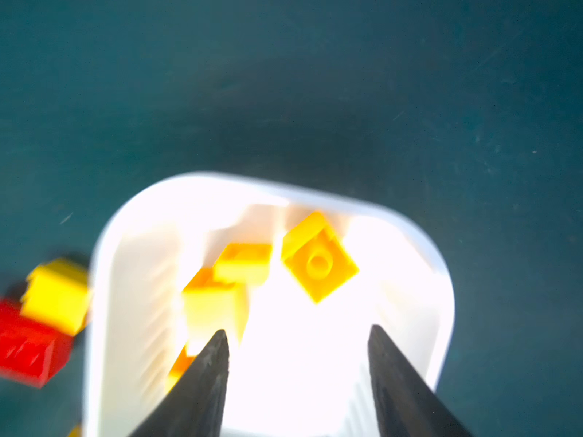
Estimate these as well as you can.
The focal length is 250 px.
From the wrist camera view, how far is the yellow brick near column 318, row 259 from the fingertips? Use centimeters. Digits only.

4.5

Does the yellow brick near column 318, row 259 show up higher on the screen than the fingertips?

yes

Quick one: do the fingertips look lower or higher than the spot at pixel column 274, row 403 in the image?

higher

